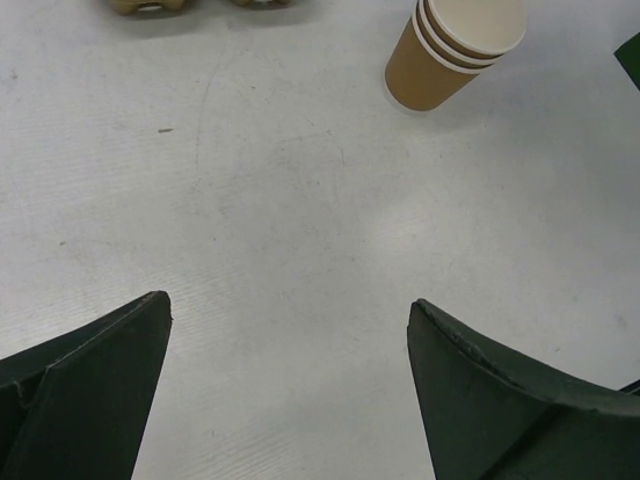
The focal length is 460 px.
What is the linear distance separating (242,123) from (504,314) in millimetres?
296

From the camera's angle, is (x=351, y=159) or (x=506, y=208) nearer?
(x=351, y=159)

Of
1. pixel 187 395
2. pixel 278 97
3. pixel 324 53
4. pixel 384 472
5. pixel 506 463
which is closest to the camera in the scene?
pixel 506 463

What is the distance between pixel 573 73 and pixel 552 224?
0.652 ft

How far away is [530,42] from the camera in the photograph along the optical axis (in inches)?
21.08

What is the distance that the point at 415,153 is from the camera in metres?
0.45

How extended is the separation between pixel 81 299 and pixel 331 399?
0.20 meters

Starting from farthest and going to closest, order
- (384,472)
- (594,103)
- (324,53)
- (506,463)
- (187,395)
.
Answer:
(594,103) → (324,53) → (384,472) → (187,395) → (506,463)

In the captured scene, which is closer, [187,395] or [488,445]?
[488,445]

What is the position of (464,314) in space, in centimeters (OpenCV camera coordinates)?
(13.0, 6.8, 41.4)

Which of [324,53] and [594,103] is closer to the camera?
[324,53]

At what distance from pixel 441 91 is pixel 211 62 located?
0.679 feet

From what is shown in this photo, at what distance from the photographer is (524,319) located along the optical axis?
0.43 metres

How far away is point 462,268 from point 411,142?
131 millimetres

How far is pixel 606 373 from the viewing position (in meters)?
0.44

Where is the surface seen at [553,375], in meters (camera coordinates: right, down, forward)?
(0.044, 0.025, 0.086)

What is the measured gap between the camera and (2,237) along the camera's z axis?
32.2cm

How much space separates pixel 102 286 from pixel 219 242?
0.309ft

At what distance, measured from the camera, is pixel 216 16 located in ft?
1.40

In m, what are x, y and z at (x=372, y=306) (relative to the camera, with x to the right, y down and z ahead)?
(0.045, 0.057, 0.391)

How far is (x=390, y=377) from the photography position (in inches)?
14.88

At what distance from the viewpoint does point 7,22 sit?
36.7 cm

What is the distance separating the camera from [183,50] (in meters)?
0.41
